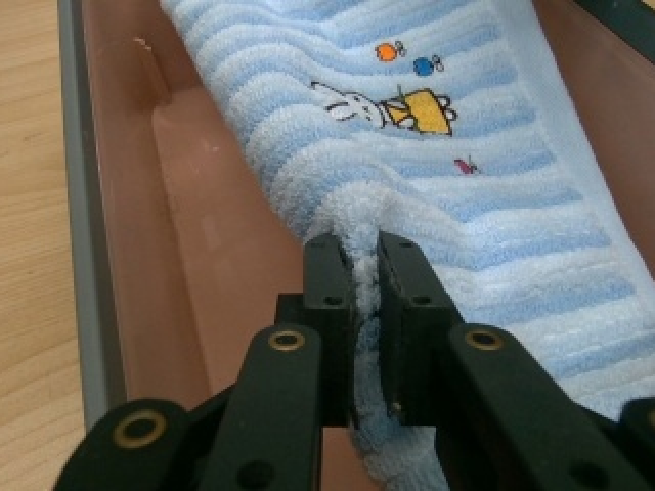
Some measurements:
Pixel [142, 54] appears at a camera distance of 22.8 cm.
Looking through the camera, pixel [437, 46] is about 18.7 cm away.
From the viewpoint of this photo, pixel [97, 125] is 13.7 cm away.
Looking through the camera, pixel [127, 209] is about 14.3 cm away.
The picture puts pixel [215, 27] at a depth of 16.2 cm.
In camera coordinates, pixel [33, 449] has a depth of 15.9 cm.
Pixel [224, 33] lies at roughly 15.9 cm from the camera.
